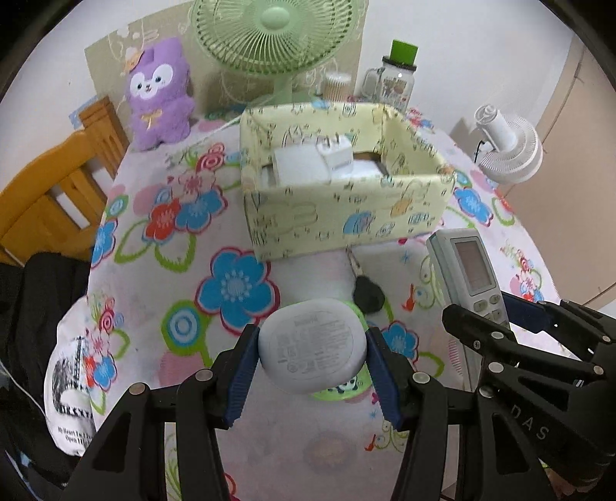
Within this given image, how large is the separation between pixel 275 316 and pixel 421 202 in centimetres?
17.5

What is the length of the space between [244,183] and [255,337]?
0.369ft

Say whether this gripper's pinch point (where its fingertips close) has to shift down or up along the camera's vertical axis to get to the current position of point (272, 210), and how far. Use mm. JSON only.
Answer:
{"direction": "up", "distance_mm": 78}

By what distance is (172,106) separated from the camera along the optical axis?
29.2 centimetres

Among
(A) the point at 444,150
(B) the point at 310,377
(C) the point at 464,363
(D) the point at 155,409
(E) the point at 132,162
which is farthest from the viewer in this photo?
(A) the point at 444,150

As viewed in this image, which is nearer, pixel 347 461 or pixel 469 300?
pixel 469 300

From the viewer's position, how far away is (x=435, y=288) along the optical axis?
238mm

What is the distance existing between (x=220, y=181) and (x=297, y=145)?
0.117m

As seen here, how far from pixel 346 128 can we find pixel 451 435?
37.6cm

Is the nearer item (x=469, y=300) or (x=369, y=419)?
(x=469, y=300)

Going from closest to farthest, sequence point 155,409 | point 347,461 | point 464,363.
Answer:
1. point 155,409
2. point 464,363
3. point 347,461

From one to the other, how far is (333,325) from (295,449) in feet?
0.465

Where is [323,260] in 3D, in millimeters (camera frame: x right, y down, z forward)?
(14, -9, 246)

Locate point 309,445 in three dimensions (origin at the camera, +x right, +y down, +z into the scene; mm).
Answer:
(-1, 152, 163)

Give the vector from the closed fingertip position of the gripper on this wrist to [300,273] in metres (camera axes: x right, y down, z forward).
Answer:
(-0.010, -0.031, 0.108)

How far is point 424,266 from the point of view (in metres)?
0.250

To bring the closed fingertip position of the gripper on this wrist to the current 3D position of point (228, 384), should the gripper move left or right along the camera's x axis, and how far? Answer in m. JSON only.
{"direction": "left", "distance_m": 0.028}

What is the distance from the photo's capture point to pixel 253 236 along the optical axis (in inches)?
7.84

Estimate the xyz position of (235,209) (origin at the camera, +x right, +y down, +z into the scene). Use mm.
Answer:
(-92, -72, 273)

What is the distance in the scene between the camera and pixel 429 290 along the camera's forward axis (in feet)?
0.779

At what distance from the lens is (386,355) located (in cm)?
9.1

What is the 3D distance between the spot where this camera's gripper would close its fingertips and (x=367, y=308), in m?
0.107

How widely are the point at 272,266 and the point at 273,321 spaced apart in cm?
13.5

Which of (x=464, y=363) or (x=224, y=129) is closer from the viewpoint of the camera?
(x=464, y=363)

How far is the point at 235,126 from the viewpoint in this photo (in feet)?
1.222

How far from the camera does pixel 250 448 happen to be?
15.8cm

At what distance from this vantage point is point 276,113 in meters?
0.230
